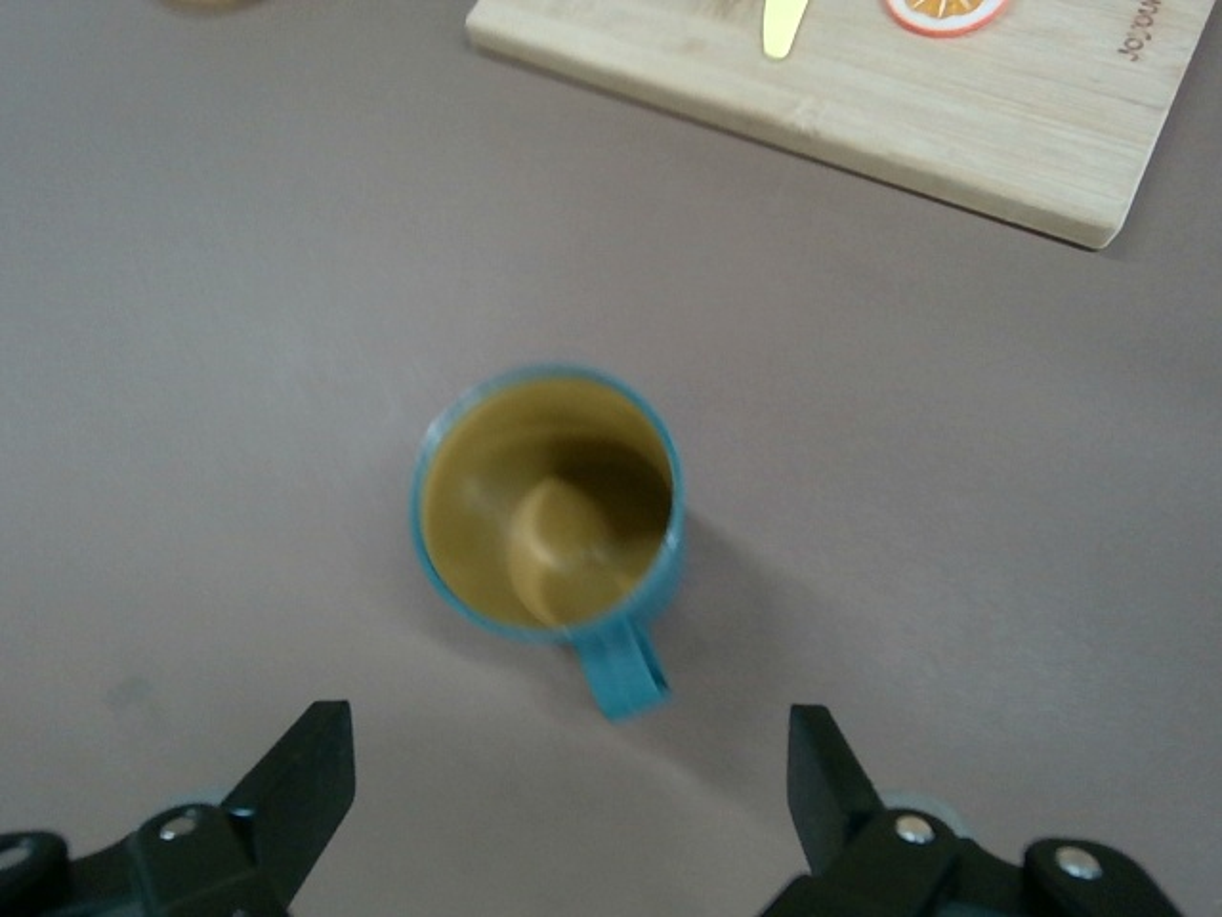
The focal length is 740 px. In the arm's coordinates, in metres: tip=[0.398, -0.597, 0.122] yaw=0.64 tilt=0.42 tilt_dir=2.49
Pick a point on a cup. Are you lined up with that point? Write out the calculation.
Cup: at (548, 478)
Where the gripper would land: (633, 729)
Gap right in the picture ≈ -0.033 m
Gap up in the picture ≈ 0.102 m
Picture right, in the arm's axes = (cos(yaw), sin(yaw)) = (cos(0.64), sin(0.64)) = (0.802, 0.597)
Picture up, in the arm's axes = (-sin(yaw), cos(yaw)) = (-0.597, 0.802)
Move = gap right × picture right + gap up × picture up = -0.033 × (0.802, 0.597) + 0.102 × (-0.597, 0.802) = (-0.087, 0.062) m
New position = tip + move = (0.398, -0.597) + (-0.087, 0.062) = (0.311, -0.535) m
Distance to move = √((-0.087)² + 0.062²) = 0.107 m
Lined up (within 0.02 m)? 0.107 ≥ 0.02, so no
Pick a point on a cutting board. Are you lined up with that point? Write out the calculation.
Cutting board: at (1024, 119)
Where the gripper would land: (633, 729)
Gap right in the picture ≈ 0.183 m
Gap up in the picture ≈ 0.252 m
Picture right, in the arm's axes = (cos(yaw), sin(yaw)) = (cos(0.64), sin(0.64)) = (0.802, 0.597)
Picture up, in the arm's axes = (-sin(yaw), cos(yaw)) = (-0.597, 0.802)
Move = gap right × picture right + gap up × picture up = 0.183 × (0.802, 0.597) + 0.252 × (-0.597, 0.802) = (-0.004, 0.311) m
New position = tip + move = (0.398, -0.597) + (-0.004, 0.311) = (0.394, -0.286) m
Distance to move = √((-0.004)² + 0.311²) = 0.311 m
Lined up (within 0.02 m)? 0.311 ≥ 0.02, so no
